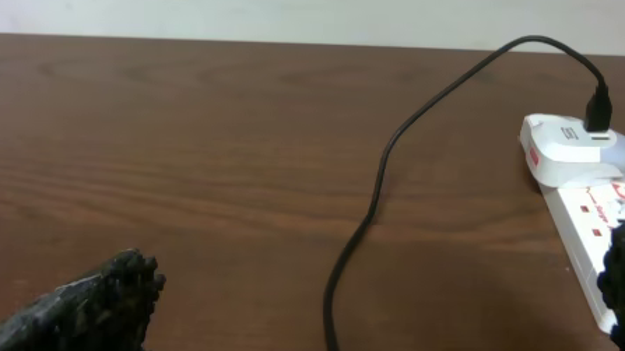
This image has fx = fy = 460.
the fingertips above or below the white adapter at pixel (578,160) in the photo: Below.
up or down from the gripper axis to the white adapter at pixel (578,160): Down.
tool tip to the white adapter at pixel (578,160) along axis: 20.9 centimetres.
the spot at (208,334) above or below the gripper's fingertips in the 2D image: Below.
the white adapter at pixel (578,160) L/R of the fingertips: Right.
